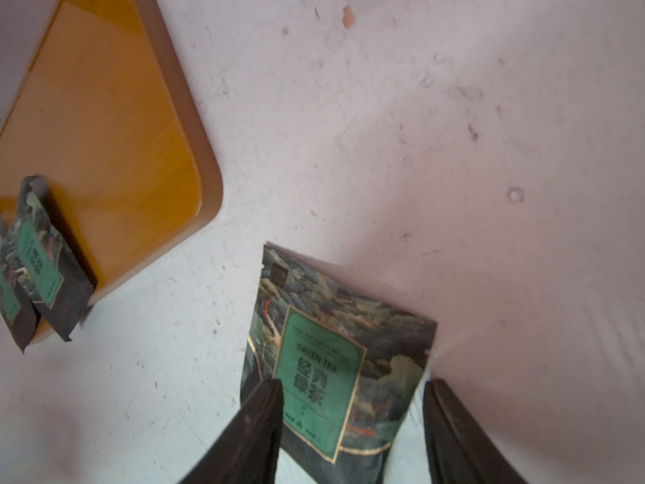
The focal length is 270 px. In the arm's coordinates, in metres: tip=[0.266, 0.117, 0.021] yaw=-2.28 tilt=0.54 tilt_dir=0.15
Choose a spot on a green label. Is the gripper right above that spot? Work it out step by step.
Green label: at (318, 360)
Spot straight below the gripper: (367, 384)
Gap right in the image ≈ -0.022 m
Gap up in the image ≈ 0.004 m
Image right, in the arm's axes = (cos(yaw), sin(yaw)) = (cos(-2.28), sin(-2.28)) = (-0.651, -0.759)
Image up, in the arm's axes = (-sin(yaw), cos(yaw)) = (0.759, -0.651)
Move = gap right * image right + gap up * image up = -0.022 * (-0.651, -0.759) + 0.004 * (0.759, -0.651) = (0.017, 0.014) m
Goal = tip + move = (0.266, 0.117) + (0.017, 0.014) = (0.283, 0.131) m
Distance to move = sqrt(0.017^2 + 0.014^2) = 0.022 m
Lined up (within 0.02 m)? 0.022 >= 0.02, so no
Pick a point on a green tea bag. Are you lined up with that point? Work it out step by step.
Green tea bag: at (57, 284)
Spot straight below the gripper: (367, 384)
Gap right in the image ≈ -0.215 m
Gap up in the image ≈ 0.013 m
Image right, in the arm's axes = (cos(yaw), sin(yaw)) = (cos(-2.28), sin(-2.28)) = (-0.651, -0.759)
Image up, in the arm's axes = (-sin(yaw), cos(yaw)) = (0.759, -0.651)
Move = gap right * image right + gap up * image up = -0.215 * (-0.651, -0.759) + 0.013 * (0.759, -0.651) = (0.150, 0.155) m
Goal = tip + move = (0.266, 0.117) + (0.150, 0.155) = (0.416, 0.272) m
Distance to move = sqrt(0.150^2 + 0.155^2) = 0.216 m
Lined up (within 0.02 m)? 0.216 >= 0.02, so no
